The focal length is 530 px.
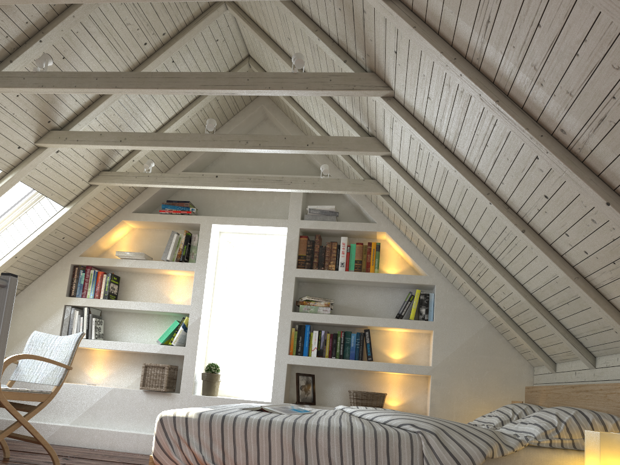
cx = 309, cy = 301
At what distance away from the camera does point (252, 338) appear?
435 cm

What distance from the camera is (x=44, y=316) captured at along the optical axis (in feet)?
13.9

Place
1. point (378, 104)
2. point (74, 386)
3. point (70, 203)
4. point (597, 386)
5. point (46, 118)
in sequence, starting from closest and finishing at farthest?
point (597, 386) < point (378, 104) < point (46, 118) < point (70, 203) < point (74, 386)

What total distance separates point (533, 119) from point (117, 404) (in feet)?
11.4

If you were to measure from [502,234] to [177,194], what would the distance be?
9.53 feet

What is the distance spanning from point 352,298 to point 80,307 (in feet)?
7.25

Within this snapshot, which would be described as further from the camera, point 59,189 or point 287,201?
point 287,201

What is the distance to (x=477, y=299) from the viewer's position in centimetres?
360

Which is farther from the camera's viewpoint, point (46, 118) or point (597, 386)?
point (46, 118)

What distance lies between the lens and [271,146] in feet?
9.78

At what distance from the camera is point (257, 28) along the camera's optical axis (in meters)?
3.17

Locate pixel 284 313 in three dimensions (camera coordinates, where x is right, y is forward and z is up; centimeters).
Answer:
(-19, 398, -9)

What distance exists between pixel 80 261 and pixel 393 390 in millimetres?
2666

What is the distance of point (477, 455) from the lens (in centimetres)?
181

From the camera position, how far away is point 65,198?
3.75 m

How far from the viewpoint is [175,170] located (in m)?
4.29

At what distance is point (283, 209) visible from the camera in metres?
4.33

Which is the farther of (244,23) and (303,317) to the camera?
(303,317)

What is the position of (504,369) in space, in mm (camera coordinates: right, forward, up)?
(1353, 3712, -473)

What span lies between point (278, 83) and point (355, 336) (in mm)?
2024

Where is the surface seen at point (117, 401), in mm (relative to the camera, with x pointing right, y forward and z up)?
(-1454, 4027, -756)

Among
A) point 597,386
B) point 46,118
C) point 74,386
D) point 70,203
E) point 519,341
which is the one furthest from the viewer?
point 74,386

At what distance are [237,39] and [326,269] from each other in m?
1.71
